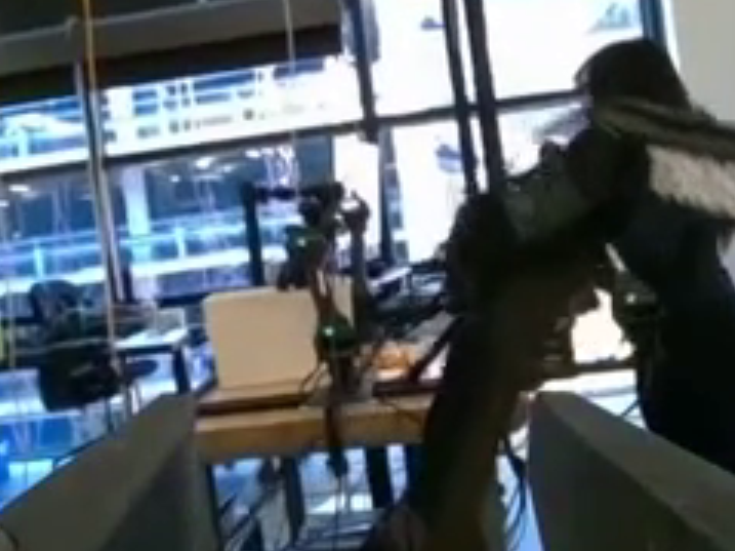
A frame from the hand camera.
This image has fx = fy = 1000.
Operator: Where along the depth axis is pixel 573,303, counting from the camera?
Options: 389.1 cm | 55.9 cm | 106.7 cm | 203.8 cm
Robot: 55.9 cm
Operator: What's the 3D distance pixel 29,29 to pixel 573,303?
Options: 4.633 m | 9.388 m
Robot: 4.633 m
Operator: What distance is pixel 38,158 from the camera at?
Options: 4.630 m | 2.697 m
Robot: 4.630 m
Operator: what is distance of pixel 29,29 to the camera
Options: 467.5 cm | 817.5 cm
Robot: 467.5 cm
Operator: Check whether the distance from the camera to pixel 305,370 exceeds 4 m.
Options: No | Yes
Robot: No
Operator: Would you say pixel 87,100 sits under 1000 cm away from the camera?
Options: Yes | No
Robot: Yes
